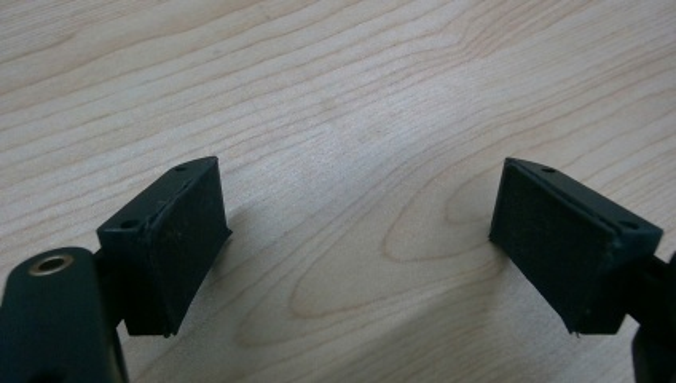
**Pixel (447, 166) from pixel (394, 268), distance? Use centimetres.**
about 3.7 cm

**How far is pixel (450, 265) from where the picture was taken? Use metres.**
about 0.097 m

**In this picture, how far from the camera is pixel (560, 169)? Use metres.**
about 0.109 m

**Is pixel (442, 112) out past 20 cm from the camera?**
no

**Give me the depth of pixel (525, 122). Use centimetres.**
about 11.6 cm

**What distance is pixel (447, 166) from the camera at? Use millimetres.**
about 109 mm

